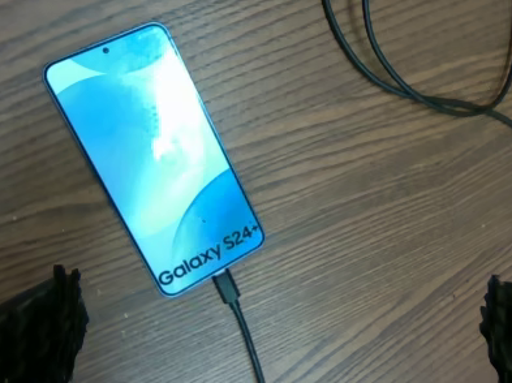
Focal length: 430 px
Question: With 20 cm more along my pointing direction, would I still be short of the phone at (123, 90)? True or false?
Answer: False.

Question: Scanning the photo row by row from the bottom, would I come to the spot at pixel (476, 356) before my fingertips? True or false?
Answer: True.

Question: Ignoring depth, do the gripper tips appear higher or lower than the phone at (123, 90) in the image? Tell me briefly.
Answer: In the image, the gripper tips appear lower than the phone at (123, 90).

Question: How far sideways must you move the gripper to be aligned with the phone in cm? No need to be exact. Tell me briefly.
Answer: 10 cm left to line up with the phone.

